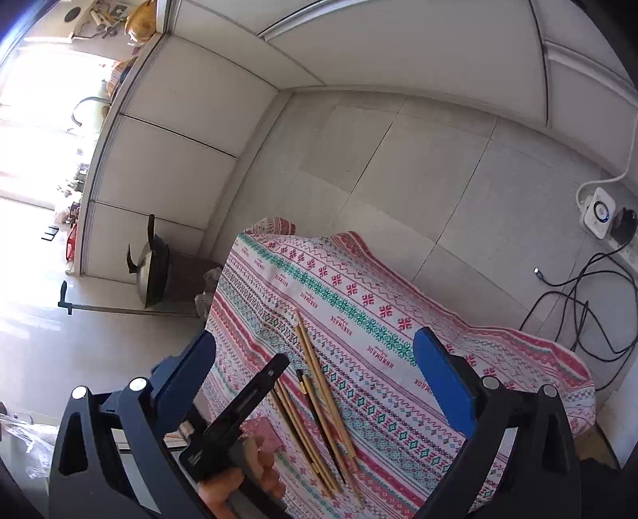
Input: What's the z-distance of pixel [267, 115] from the camera? Roughly is fine.
Output: Approx. 1023 mm.
Input: What's the z-distance of pixel [241, 191] from the camera? Roughly is fine.
Output: Approx. 1170 mm.
Input: What's the z-distance of pixel [140, 127] from the camera? Roughly is fine.
Output: Approx. 716 mm.
Input: What's the z-distance of pixel [111, 311] from the camera? Roughly is fine.
Output: Approx. 705 mm.
Input: What's the z-distance of pixel [448, 276] from the camera? Roughly is fine.
Output: Approx. 462 mm.
Input: What's the z-distance of pixel [217, 222] from the camera? Roughly is fine.
Output: Approx. 1200 mm.
